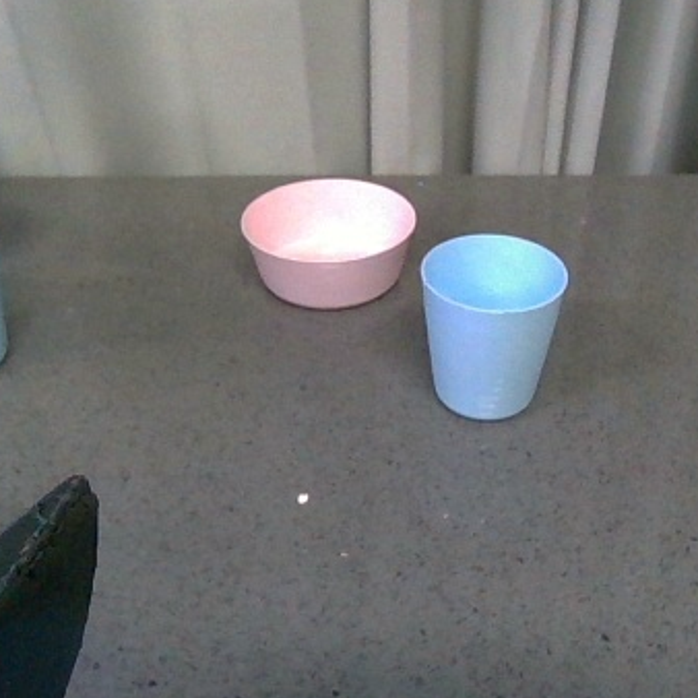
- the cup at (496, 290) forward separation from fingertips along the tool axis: 0.34 meters
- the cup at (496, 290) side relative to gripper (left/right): right
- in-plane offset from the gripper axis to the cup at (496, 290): right: 0.07 meters; down: 0.16 meters
